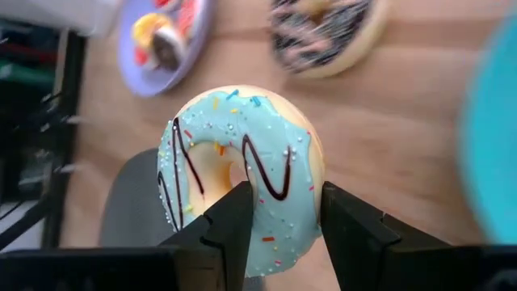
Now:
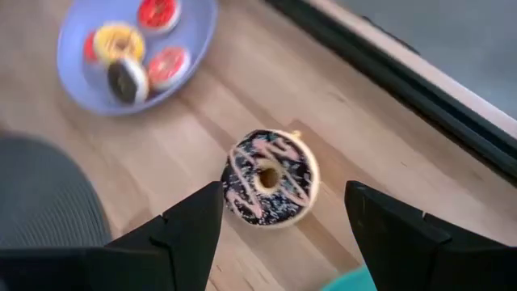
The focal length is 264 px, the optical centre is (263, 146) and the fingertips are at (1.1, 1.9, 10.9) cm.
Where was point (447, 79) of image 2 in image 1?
out of view
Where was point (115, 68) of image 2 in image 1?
[156, 44]
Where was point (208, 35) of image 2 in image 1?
out of view
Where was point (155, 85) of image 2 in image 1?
[187, 33]
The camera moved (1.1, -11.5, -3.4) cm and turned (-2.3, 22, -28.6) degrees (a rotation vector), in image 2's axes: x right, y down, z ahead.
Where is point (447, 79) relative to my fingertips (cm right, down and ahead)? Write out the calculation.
Match in image 1: out of view, so can't triangulate
Depth by eye ≈ 21.3 cm
Right of the camera ≈ 15.0 cm
Down from the camera ≈ -5.5 cm
From the fingertips = (right, down, depth) − fingertips = (15.0, -5.5, 21.3) − (1.1, 1.9, 10.9) = (13.9, -7.4, 10.4) cm
Between the fingers? no
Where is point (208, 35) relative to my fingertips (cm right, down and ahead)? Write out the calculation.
Match in image 1: out of view, so can't triangulate
Depth by eye ≈ 26.3 cm
Right of the camera = (x − centre x) × depth ÷ focal length = (208 − 263) × 26.3 ÷ 264 = -5.5 cm
Down from the camera = (y − centre y) × depth ÷ focal length = (35 − 146) × 26.3 ÷ 264 = -11.1 cm
From the fingertips = (right, down, depth) − fingertips = (-5.5, -11.1, 26.3) − (1.1, 1.9, 10.9) = (-6.6, -13.0, 15.4) cm
Between the fingers? no
